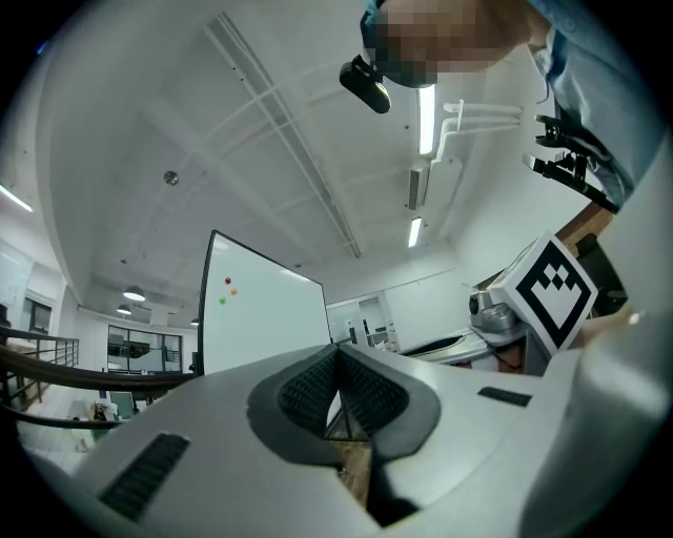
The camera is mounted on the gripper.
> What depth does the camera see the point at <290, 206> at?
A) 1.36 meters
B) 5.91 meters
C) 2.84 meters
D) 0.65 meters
C
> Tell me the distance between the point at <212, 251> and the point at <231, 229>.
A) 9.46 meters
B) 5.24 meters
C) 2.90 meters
C
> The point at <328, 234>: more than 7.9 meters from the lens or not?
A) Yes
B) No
B
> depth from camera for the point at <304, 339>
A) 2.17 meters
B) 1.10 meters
B
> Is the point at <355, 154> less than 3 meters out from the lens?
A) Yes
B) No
A
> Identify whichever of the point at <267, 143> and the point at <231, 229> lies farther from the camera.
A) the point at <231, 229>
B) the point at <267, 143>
A
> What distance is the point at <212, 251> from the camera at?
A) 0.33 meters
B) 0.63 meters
B
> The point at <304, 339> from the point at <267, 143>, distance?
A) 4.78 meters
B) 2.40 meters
B
